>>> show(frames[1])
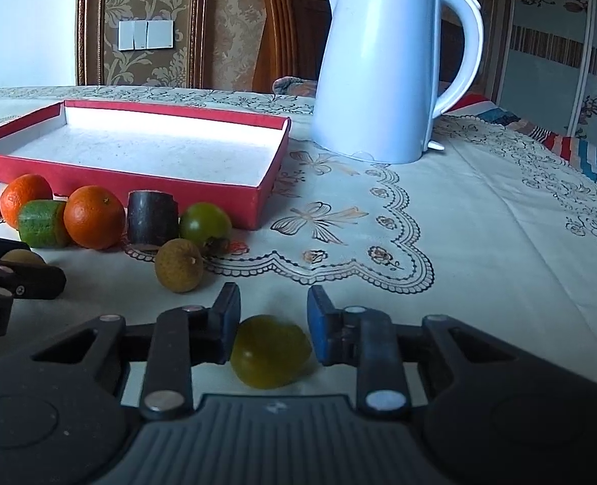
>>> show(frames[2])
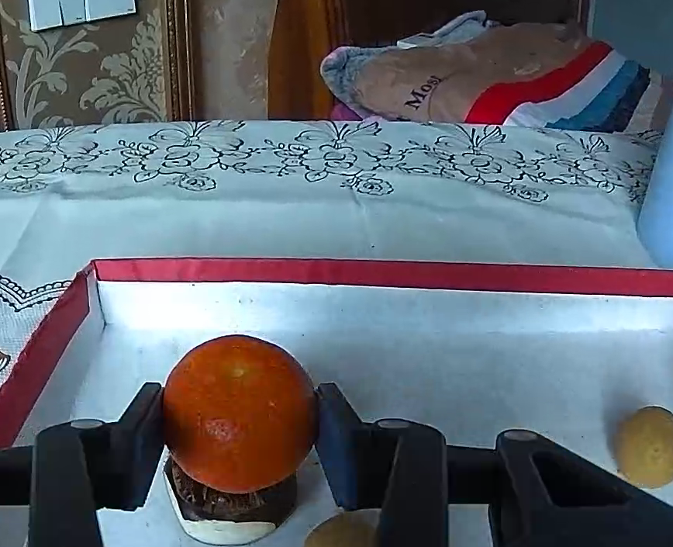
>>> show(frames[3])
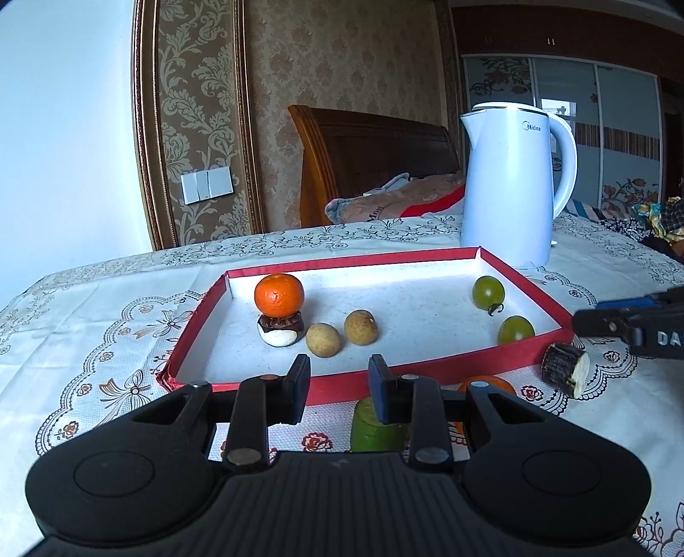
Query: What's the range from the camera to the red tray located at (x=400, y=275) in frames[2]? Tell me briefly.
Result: It's about 0.257 metres away.
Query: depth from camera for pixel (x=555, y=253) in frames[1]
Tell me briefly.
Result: It's 0.291 metres away.
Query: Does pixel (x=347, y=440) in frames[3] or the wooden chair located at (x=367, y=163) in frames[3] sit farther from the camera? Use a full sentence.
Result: The more distant is the wooden chair located at (x=367, y=163) in frames[3].
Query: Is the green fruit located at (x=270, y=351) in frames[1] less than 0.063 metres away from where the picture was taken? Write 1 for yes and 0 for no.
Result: 0
